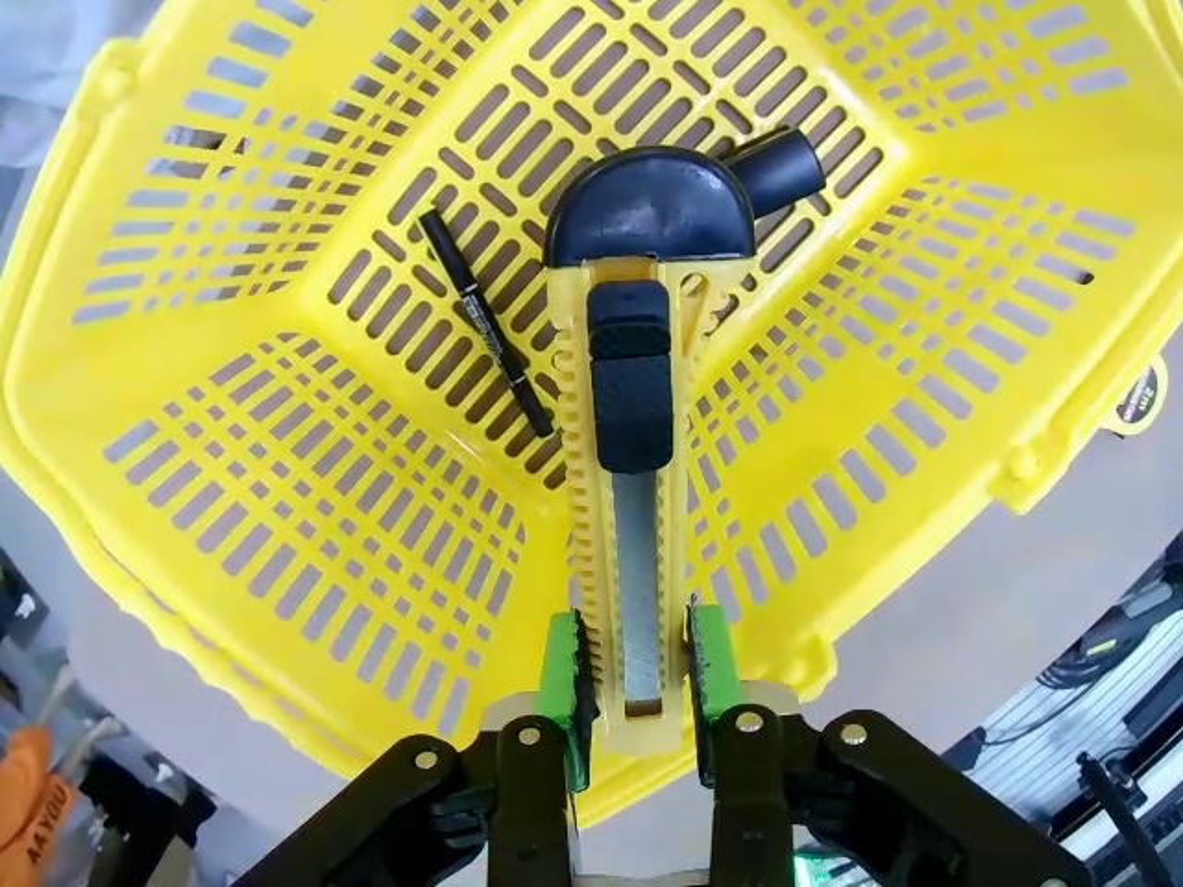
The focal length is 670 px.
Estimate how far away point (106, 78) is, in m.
0.118
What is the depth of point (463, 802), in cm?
10.2
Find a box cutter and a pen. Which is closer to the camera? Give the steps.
Box cutter: at (633, 435), depth ≈ 11.9 cm
Pen: at (485, 320), depth ≈ 31.8 cm
Comparison: 11.9 < 31.8
Closer to the camera: box cutter
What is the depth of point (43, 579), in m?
0.426
